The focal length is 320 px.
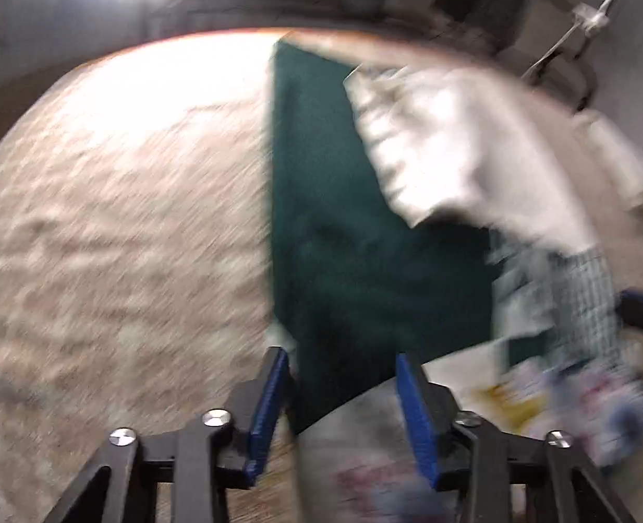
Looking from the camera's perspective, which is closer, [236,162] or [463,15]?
[236,162]

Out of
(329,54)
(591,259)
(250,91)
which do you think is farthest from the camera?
(329,54)

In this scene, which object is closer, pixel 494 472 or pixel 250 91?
pixel 494 472

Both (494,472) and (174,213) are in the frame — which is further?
(174,213)

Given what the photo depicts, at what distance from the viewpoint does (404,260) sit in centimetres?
16.3

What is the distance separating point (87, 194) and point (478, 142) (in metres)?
0.315

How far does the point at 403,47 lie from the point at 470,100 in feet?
0.492

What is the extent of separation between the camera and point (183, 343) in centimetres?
13.5

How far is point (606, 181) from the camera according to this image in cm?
27.7

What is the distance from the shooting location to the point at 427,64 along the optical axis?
0.338 metres

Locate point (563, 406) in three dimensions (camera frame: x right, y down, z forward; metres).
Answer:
(0.132, 0.078, 0.125)

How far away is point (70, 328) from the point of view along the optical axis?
0.426ft

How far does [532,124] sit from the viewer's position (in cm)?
30.2

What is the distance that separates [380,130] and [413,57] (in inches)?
8.42

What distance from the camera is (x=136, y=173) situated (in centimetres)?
18.9

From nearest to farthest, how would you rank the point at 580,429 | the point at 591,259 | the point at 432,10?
the point at 580,429, the point at 591,259, the point at 432,10

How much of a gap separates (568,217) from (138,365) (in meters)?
0.322

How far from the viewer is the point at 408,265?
0.531ft

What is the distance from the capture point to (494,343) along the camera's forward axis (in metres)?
0.143

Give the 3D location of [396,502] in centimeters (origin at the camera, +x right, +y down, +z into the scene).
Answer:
(3.0, 10.1, 10.4)

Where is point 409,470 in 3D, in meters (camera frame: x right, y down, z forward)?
(0.036, 0.088, 0.112)

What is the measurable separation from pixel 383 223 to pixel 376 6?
2.901 feet

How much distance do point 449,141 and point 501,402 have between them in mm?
201
